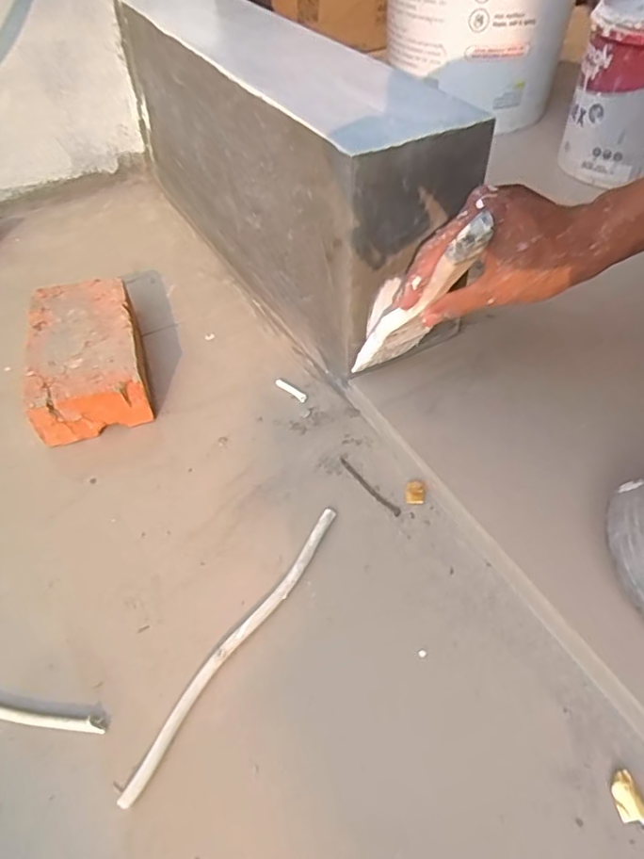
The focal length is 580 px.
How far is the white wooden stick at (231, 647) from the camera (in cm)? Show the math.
Endpoints: (334, 511), (117, 802)
Physical size ≈ 25.2 cm
Size in pixels = sqrt((334 - 117)^2 + (802 - 511)^2) = 363 px
Depth = focal length * physical size / size in pixels = 580 * 25.2 / 363 = 40.3 cm
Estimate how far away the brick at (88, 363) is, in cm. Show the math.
Endpoints: (86, 280), (86, 439)
Physical size ≈ 15.9 cm
Size in pixels = 439 - 280 = 159 px
Depth = focal length * physical size / size in pixels = 580 * 15.9 / 159 = 58.0 cm
